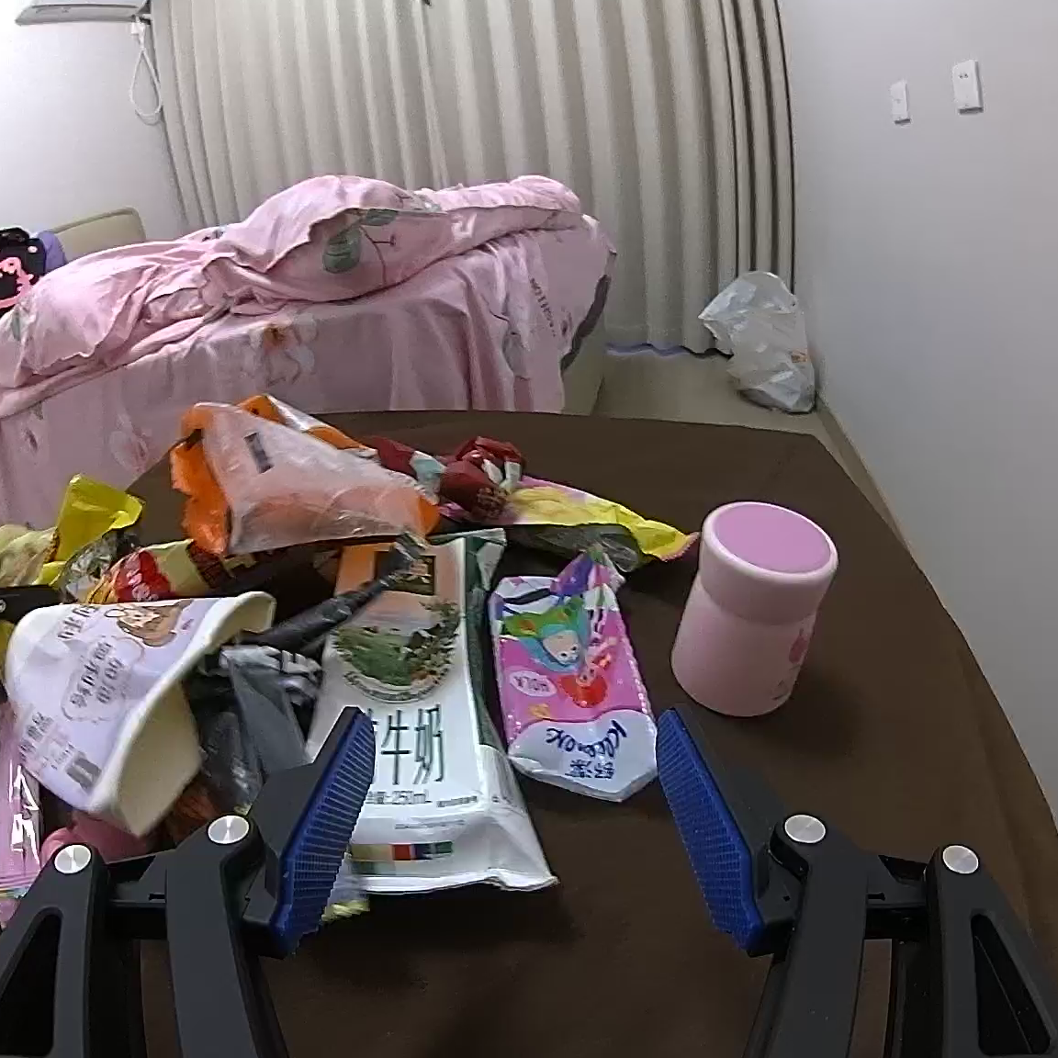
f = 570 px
### Told to pick the object farther left in the photo, which should the robot choose: the pink drink pouch located at (574, 685) or the pink cup?
A: the pink cup
B: the pink drink pouch
B

### Measuring horizontal pixel position from the image's left edge, is the pink drink pouch located at (574, 685) farther from that edge than the pink cup?
A: no
B: yes
A

